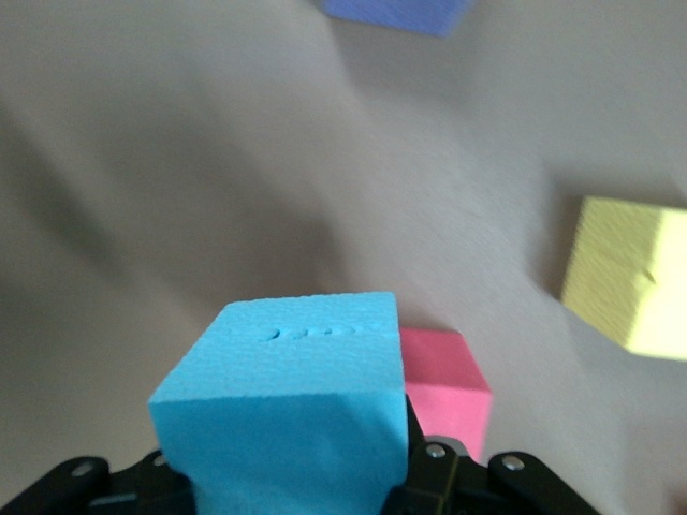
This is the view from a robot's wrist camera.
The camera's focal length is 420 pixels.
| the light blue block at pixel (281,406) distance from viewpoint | 0.09 m |
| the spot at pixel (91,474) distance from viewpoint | 0.10 m |
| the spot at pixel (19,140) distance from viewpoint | 0.21 m |
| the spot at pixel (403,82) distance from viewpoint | 0.20 m |
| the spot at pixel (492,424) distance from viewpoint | 0.24 m |
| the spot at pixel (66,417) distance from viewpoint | 0.25 m |
